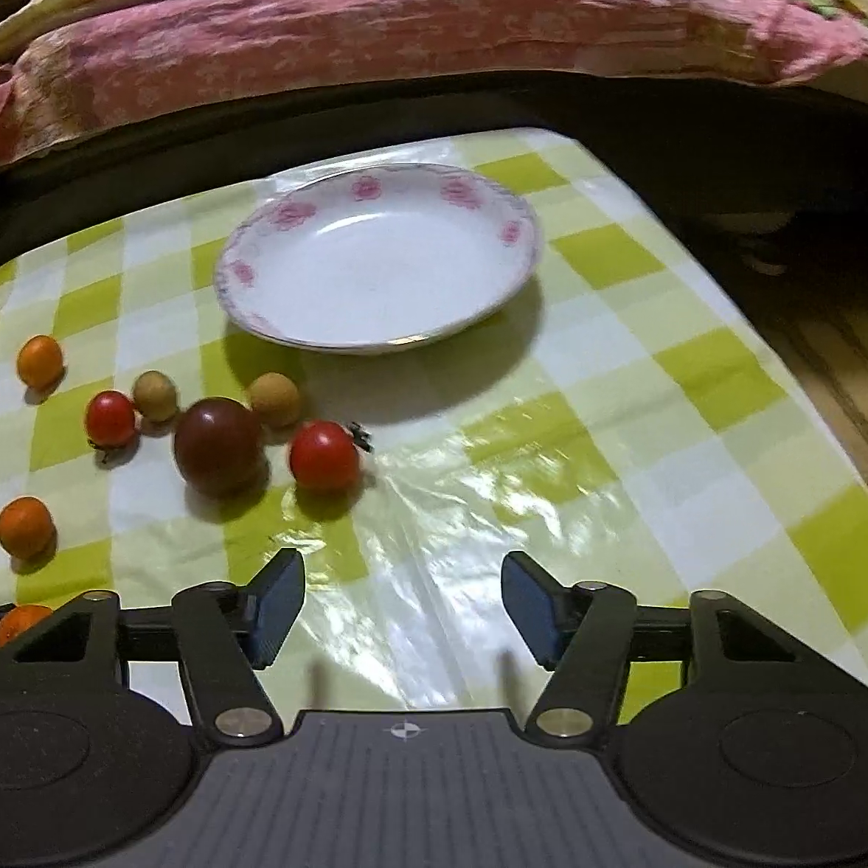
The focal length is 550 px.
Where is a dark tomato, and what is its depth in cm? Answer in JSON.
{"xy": [324, 460], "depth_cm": 22.2}
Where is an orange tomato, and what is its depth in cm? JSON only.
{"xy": [37, 363], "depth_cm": 27.9}
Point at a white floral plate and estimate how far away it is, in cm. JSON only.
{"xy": [374, 260], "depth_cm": 32.7}
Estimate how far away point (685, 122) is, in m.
0.439
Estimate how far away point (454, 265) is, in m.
0.316
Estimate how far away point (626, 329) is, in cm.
27.9
